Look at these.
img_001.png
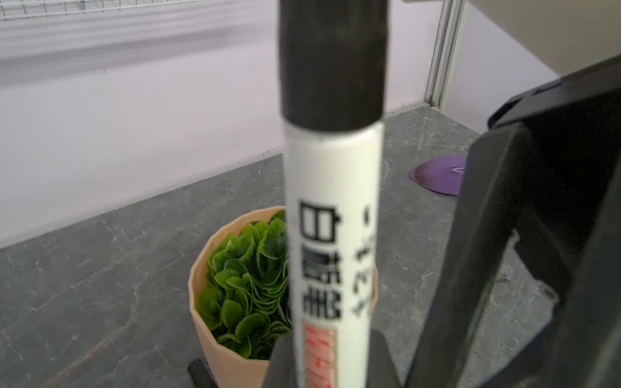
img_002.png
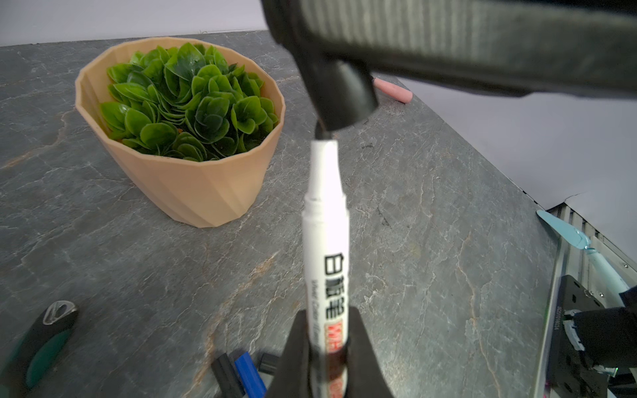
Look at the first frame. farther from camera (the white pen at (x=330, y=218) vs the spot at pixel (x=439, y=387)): The spot at pixel (x=439, y=387)
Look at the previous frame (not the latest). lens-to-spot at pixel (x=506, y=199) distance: 9.7 cm
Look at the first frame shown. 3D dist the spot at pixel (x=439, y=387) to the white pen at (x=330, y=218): 5.5 cm
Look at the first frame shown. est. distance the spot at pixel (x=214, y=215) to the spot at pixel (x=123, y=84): 19.3 cm
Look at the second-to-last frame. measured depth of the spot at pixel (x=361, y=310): 6.6 cm
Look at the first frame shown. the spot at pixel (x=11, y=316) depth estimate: 40.3 cm
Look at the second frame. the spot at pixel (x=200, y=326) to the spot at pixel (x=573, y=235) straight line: 61.0 cm
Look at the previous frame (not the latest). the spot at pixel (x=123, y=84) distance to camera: 47.3 cm
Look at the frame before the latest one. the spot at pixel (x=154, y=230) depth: 49.4 cm
